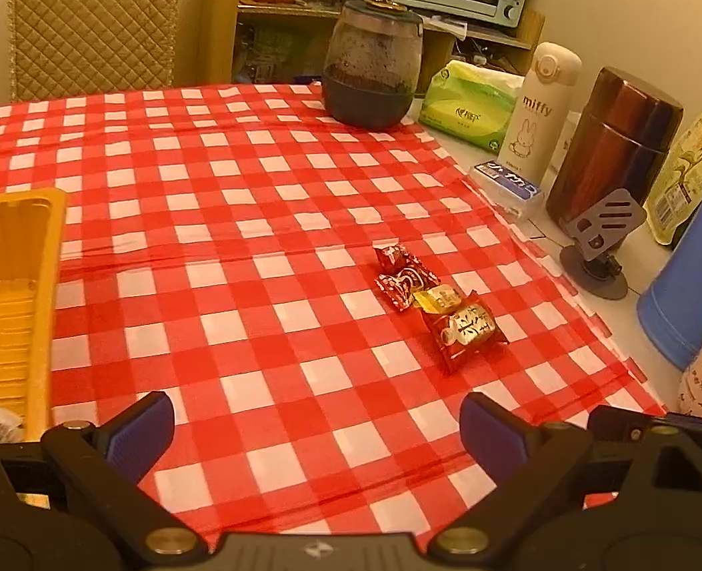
Prompt: Does the point at (369, 177) appear deeper in the image than the point at (35, 195)?
Response: Yes

Prompt: Does the point at (309, 5) appear deeper in the image than the point at (276, 341)?
Response: Yes

Prompt: Does the point at (6, 36) appear deeper in the image than the point at (513, 133)?
Response: Yes

